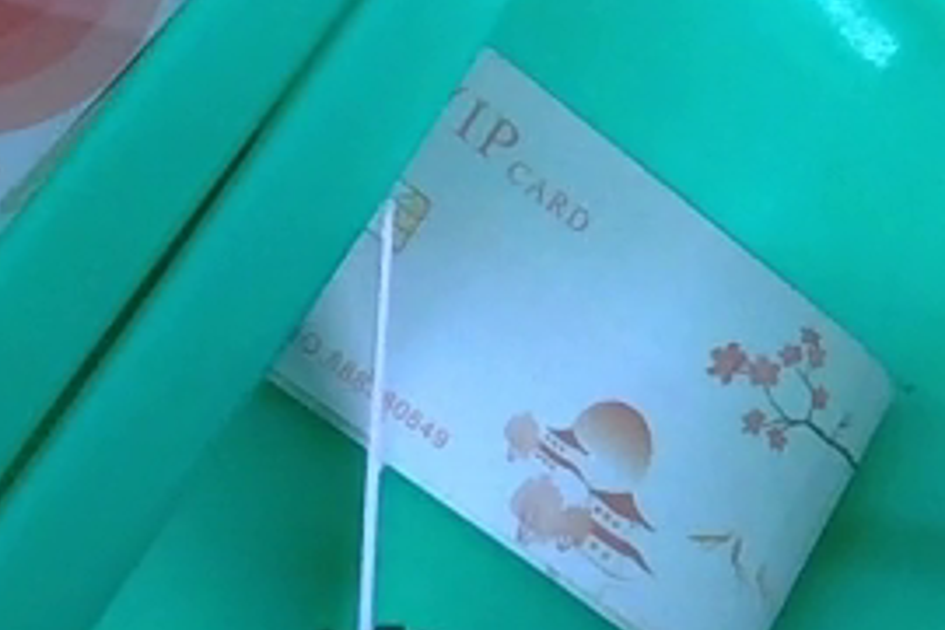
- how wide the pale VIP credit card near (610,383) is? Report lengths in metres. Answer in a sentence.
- The pale VIP credit card near (610,383) is roughly 0.055 metres across.
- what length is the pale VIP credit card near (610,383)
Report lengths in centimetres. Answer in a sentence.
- Judging from the image, the pale VIP credit card near (610,383) is about 7.8 centimetres long.
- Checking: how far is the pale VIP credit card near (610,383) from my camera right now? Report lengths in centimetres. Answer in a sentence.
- The pale VIP credit card near (610,383) is at a depth of 19.3 centimetres.
